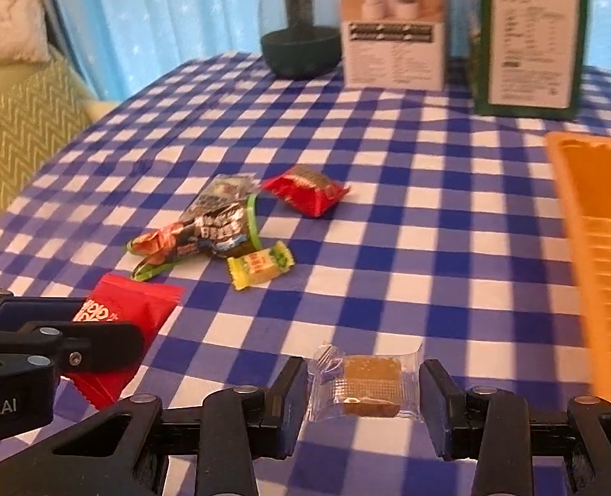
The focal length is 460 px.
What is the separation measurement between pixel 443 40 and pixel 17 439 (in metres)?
0.60

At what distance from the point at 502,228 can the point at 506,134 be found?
0.522 ft

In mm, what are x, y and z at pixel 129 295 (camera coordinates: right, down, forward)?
(-74, 19, 189)

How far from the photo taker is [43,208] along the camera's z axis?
18.41 inches

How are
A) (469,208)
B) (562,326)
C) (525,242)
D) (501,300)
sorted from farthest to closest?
(469,208), (525,242), (501,300), (562,326)

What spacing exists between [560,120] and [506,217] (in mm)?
214

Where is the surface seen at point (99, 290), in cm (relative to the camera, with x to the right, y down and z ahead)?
(-9.0, 1.8, 19.1)

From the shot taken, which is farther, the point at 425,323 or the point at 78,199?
the point at 78,199

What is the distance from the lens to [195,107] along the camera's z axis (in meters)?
0.62

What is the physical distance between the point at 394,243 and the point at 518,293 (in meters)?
0.10

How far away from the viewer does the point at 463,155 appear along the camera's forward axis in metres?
0.43

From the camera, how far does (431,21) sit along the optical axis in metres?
0.52

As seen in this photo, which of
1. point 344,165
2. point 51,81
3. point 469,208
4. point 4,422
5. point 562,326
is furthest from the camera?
point 51,81

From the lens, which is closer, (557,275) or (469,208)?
(557,275)

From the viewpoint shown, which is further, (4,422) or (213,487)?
(4,422)

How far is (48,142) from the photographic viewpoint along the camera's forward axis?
1.14 metres

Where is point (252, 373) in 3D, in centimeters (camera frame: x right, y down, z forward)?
(-3.3, 7.5, 27.6)

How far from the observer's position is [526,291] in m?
0.29

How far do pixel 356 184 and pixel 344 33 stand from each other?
0.28 metres

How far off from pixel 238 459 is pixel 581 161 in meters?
0.35

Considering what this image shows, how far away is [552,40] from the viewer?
16.59 inches

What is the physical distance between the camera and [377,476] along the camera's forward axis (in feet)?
0.70

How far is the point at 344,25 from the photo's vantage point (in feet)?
1.85
